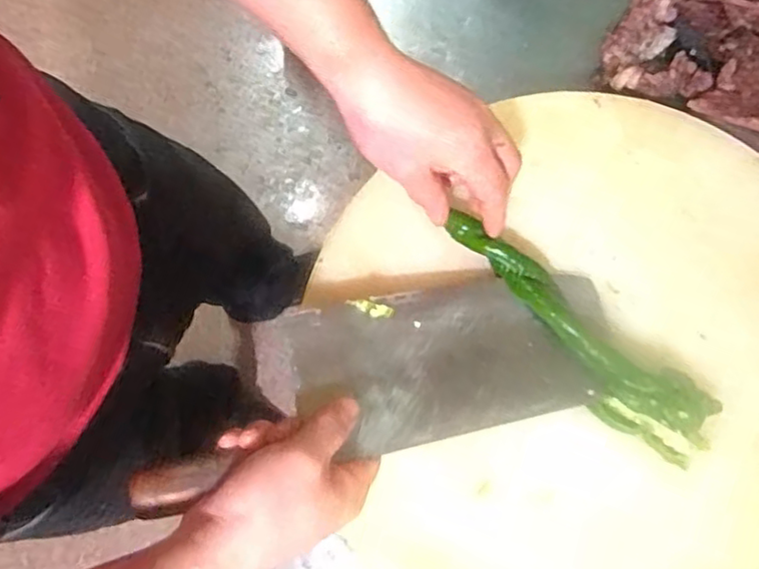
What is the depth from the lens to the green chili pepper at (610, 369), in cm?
47.2
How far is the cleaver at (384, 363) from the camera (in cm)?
44.6
